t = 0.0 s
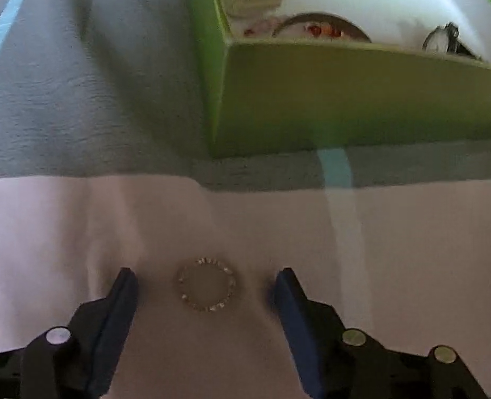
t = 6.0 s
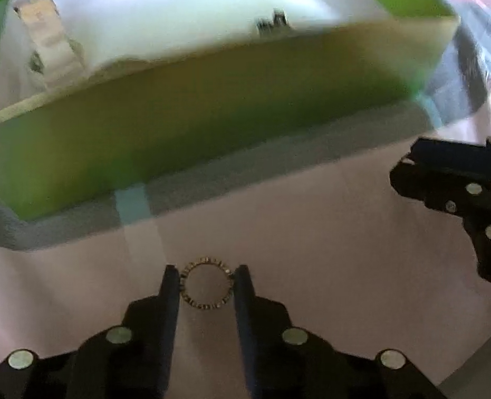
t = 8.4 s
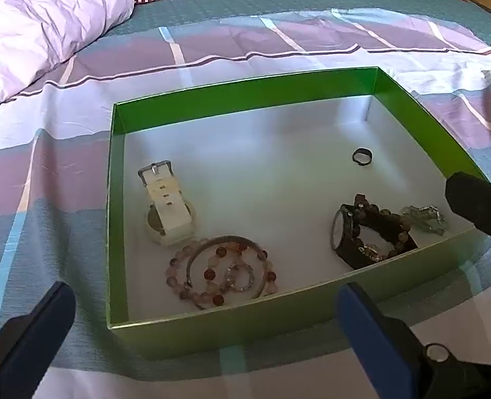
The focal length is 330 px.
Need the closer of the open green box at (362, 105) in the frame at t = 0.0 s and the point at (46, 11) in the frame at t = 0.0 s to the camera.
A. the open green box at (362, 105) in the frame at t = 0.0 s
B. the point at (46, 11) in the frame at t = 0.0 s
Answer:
A
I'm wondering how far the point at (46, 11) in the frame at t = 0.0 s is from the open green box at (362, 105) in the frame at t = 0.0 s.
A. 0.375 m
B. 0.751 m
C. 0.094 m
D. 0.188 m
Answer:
D
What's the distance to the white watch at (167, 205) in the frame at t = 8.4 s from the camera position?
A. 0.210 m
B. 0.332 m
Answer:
A
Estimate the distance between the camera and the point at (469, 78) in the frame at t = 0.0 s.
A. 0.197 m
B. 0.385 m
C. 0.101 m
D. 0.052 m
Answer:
C
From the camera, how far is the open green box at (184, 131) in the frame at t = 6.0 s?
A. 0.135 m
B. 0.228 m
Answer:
A
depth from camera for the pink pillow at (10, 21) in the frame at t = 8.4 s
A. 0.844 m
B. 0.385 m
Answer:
B
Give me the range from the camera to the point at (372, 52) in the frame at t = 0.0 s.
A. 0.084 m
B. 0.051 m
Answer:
A
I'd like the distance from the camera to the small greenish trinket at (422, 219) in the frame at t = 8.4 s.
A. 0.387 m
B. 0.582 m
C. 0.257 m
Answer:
C
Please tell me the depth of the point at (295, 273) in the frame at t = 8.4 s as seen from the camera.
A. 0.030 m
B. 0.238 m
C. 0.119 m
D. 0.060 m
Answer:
B
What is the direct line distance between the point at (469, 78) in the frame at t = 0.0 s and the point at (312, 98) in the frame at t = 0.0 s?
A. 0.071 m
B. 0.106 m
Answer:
A
